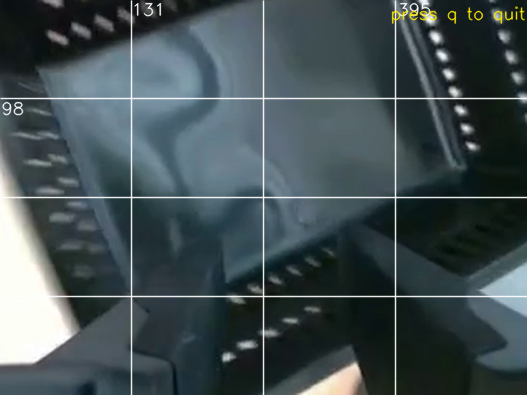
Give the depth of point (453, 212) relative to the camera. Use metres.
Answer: 0.328 m
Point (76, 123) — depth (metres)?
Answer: 0.279 m
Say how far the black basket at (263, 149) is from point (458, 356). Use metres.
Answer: 0.260 m
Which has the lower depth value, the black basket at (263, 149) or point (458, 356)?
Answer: Point (458, 356)
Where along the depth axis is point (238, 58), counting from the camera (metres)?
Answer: 0.312 m
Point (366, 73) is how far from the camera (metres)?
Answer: 0.343 m
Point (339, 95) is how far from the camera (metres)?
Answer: 0.336 m
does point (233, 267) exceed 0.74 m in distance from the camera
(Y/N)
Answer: N
